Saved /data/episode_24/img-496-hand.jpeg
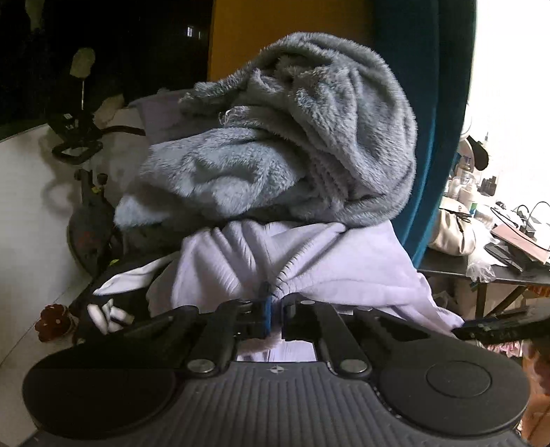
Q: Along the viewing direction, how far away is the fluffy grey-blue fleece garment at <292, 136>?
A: About 9.2 inches.
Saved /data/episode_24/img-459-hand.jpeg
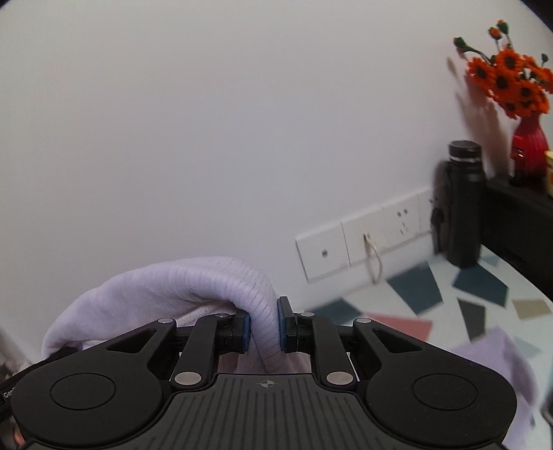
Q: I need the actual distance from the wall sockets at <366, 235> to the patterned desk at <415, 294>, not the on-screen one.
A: About 6.0 inches.
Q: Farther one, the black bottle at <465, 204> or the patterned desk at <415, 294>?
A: The patterned desk.
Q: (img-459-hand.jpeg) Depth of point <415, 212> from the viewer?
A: About 17.7 inches.
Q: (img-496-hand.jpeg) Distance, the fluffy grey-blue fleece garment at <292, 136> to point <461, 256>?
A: About 24.2 inches.
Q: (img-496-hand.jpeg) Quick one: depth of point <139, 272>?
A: About 10.5 inches.
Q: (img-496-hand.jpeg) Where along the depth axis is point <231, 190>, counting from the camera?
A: About 9.0 inches.
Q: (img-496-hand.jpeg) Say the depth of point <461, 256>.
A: About 22.6 inches.
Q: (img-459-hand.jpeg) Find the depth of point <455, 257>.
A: About 17.0 inches.
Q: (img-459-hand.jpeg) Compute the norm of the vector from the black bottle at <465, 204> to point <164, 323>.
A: About 19.8 inches.
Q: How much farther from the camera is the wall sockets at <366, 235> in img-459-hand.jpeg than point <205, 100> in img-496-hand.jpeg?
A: 5.3 inches.
